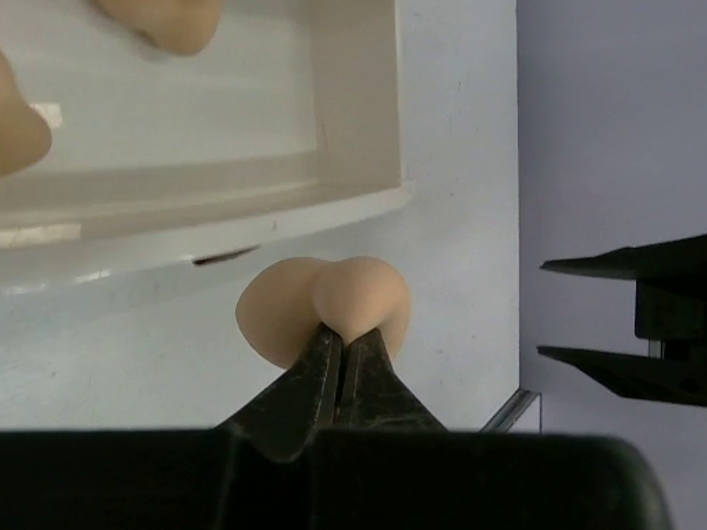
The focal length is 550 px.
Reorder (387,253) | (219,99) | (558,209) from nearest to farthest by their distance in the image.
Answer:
1. (219,99)
2. (387,253)
3. (558,209)

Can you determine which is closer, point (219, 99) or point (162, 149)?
point (162, 149)

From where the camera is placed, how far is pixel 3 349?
0.772ft

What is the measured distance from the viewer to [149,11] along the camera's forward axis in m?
0.240

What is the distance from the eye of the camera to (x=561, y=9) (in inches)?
26.97

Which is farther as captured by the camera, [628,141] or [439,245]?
[628,141]

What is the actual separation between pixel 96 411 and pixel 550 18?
689 mm

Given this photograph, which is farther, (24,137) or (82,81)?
(82,81)

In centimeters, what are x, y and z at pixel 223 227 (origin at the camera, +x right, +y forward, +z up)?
(-5.5, 23.3, 1.6)

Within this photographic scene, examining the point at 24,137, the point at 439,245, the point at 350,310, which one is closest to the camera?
the point at 350,310

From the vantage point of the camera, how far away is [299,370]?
10.7 cm

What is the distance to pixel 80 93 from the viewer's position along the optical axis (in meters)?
0.248

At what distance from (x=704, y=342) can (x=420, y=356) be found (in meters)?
0.270

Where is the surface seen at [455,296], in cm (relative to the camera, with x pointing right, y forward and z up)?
(11.1, 58.8, -3.5)

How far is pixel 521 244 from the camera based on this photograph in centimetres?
78.6

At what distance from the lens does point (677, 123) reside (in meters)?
0.643

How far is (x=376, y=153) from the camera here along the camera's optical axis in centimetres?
34.8

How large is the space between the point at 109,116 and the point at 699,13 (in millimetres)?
650

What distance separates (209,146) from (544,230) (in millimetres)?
573

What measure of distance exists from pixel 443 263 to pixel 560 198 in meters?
0.280

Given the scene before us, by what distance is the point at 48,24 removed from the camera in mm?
233

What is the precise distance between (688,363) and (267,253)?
0.255 meters

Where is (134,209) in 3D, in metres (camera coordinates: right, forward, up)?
(-0.110, 0.279, 0.028)
